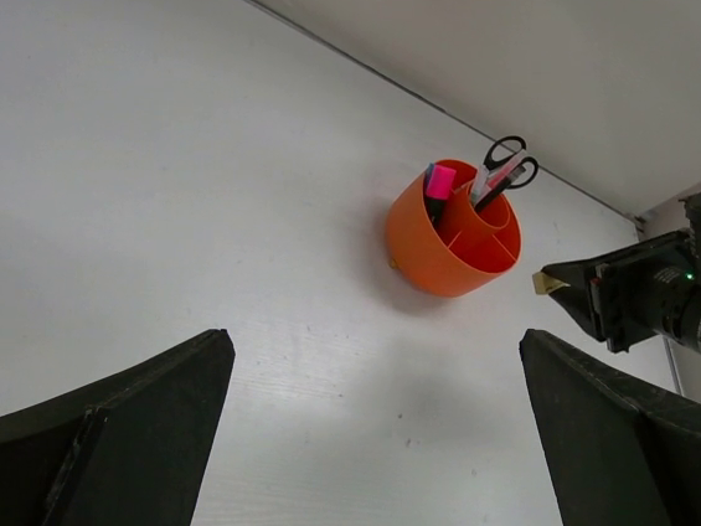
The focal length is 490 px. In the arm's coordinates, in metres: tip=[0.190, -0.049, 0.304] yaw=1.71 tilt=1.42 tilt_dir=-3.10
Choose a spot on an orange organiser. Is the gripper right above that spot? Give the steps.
Orange organiser: at (473, 248)
Spot straight below the gripper: (181, 466)
Error right in the picture ≈ 0.259 m
Error up in the picture ≈ 0.248 m
Picture right, in the arm's axes = (cos(yaw), sin(yaw)) = (cos(1.71), sin(1.71)) = (-0.139, 0.990)
Picture up, in the arm's axes = (-sin(yaw), cos(yaw)) = (-0.990, -0.139)
Move = error right × picture right + error up × picture up = 0.259 × (-0.139, 0.990) + 0.248 × (-0.990, -0.139) = (-0.282, 0.222) m
Target = tip + move = (0.190, -0.049) + (-0.282, 0.222) = (-0.092, 0.173) m
Distance to move = √((-0.282)² + 0.222²) = 0.359 m
Lined up (within 0.02 m)? 0.359 ≥ 0.02, so no
